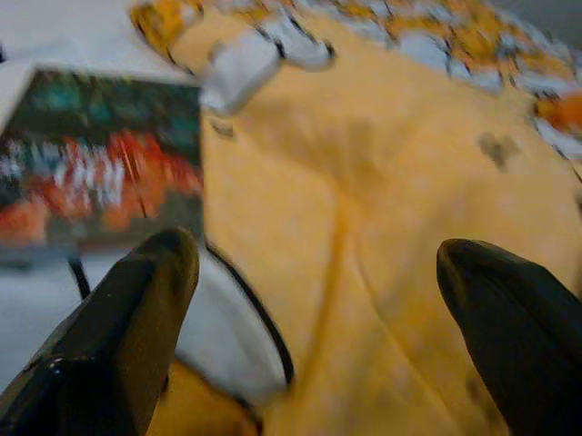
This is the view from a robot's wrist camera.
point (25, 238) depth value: 0.21 meters
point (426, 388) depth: 0.21 meters
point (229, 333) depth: 0.21 meters
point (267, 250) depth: 0.24 meters
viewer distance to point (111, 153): 0.27 meters
